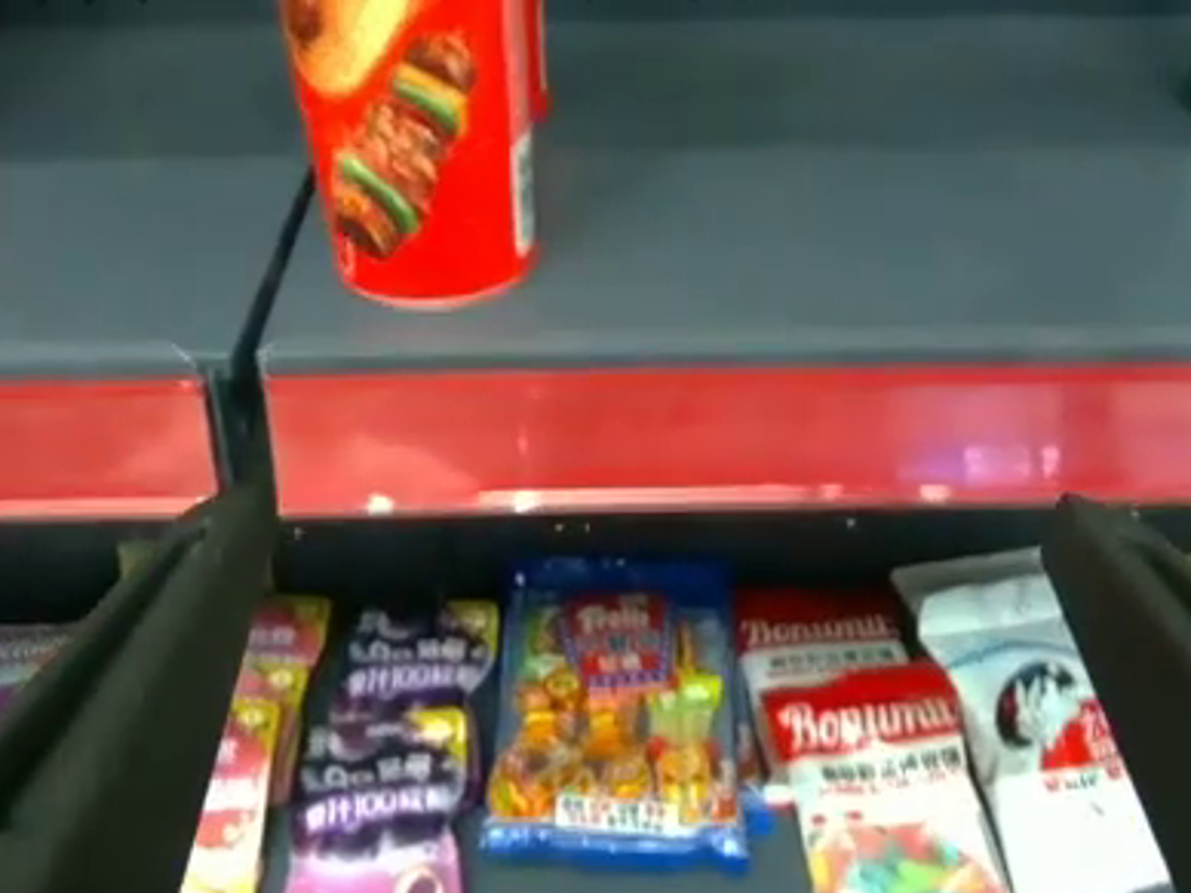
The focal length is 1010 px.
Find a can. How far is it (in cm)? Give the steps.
Pixel: (409, 65)
Edge pixels: (314, 155), (529, 151)
Apparent span = √((529 − 314)² + (155 − 151)²) = 215 px
Real span ≈ 6.0 cm
Distance from the camera = focal length × real span ÷ apparent span = 1010 × 6.0 ÷ 215 = 28.2 cm
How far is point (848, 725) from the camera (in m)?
0.639
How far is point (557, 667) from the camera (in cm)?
67.2
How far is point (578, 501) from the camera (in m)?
0.294
